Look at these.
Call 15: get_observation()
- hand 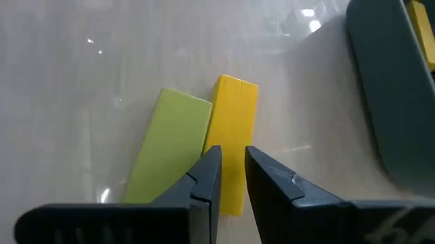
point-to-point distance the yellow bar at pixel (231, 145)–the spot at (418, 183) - 11.8 cm
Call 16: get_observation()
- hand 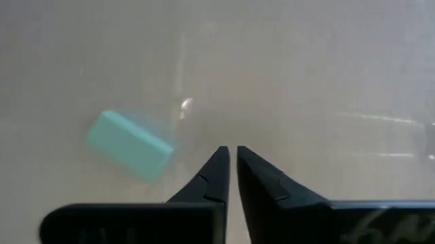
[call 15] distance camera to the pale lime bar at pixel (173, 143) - 11.0 cm
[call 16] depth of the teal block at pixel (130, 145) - 17.1 cm
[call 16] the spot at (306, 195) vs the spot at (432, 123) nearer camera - the spot at (306, 195)
